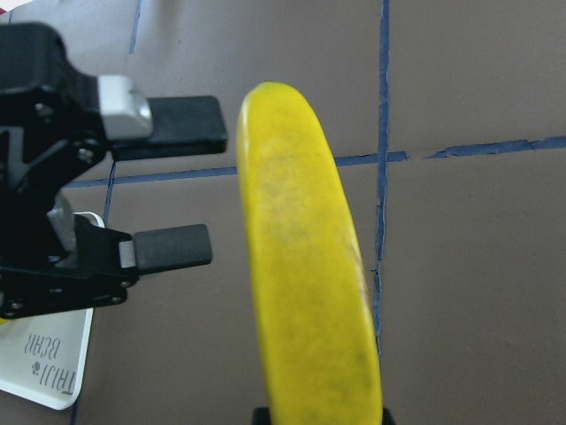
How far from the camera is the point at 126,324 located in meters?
0.527

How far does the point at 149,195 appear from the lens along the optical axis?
0.555 m

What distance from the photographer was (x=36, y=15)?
2.662 feet

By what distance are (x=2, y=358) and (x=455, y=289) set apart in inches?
26.26

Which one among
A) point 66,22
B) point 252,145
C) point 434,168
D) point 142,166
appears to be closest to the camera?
point 252,145

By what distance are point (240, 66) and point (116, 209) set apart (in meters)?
0.265

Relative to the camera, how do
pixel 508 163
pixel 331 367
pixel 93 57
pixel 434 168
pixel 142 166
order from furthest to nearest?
pixel 93 57 > pixel 142 166 > pixel 434 168 > pixel 508 163 > pixel 331 367

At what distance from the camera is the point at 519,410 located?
1.036 ft

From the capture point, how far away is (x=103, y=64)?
66.7cm

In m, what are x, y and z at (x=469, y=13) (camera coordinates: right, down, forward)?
(0.180, -0.192, 0.397)

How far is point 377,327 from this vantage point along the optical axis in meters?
0.379

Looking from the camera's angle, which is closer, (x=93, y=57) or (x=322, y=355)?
(x=322, y=355)

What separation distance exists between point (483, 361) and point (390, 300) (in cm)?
8.8

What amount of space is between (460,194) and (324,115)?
0.168 m

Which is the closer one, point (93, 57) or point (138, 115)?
point (138, 115)

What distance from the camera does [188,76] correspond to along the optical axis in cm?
56.6

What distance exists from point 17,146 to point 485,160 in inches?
13.83

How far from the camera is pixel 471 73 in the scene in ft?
1.263

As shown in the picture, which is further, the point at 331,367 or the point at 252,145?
the point at 252,145

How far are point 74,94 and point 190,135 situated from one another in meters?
0.045

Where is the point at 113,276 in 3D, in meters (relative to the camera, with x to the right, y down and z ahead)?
(-0.097, 0.037, 0.232)

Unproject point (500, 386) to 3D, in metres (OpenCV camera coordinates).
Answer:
(0.172, 0.140, 0.325)

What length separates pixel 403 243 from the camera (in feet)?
1.257
